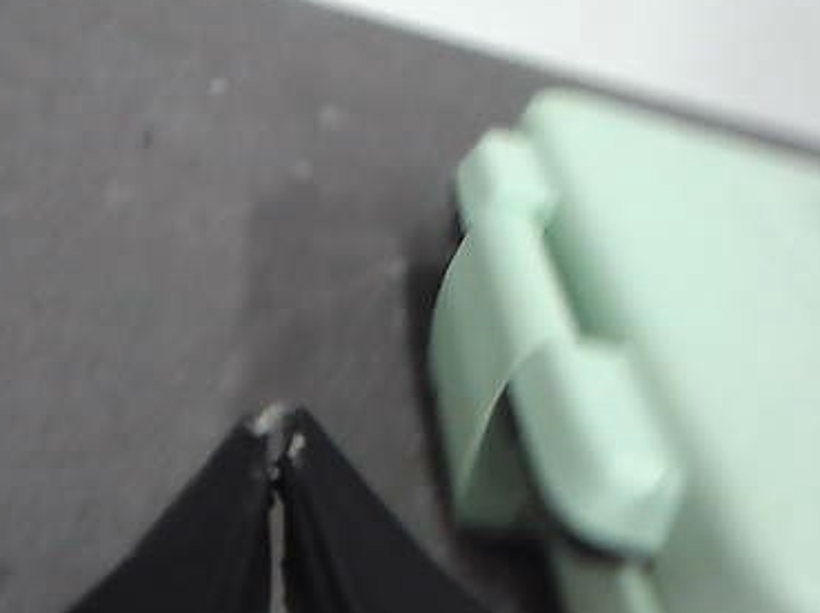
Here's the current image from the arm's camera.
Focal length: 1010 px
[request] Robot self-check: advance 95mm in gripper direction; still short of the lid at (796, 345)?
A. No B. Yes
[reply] B.
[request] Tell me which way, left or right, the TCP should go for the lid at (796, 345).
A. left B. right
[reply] B.
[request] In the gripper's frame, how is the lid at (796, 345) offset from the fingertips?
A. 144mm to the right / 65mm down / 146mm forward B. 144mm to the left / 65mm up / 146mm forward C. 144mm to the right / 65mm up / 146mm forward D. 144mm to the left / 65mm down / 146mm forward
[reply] A.
